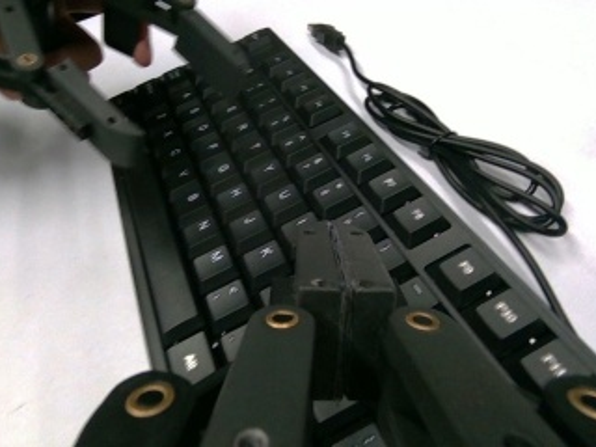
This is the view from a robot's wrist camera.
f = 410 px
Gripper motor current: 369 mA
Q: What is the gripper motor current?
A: The gripper motor current is 369 mA.
Q: Checking: how far is pixel (x=520, y=194) from my camera right now, in inches? Return JSON.
A: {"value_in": 6.7}
Q: Camera-to-keys near (x=267, y=187) range, in inches? Return JSON.
A: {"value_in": 7.2}
Q: Relative to the camera, is pixel (x=494, y=43) farther off than pixel (x=32, y=379)? Return JSON.
A: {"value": true}
Q: How far is pixel (x=583, y=110) from where the picture was taken, in inches? Return JSON.
A: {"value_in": 8.1}
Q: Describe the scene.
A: A black keyboard lies on a pale surface, with its bundled cord beside it. Dark gripper jaws are in the foreground over the keys. At the upper left, part of another dark mechanical device and what look like fingers are visible.
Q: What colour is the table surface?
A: White or very light grey
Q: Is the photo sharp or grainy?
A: Grainy
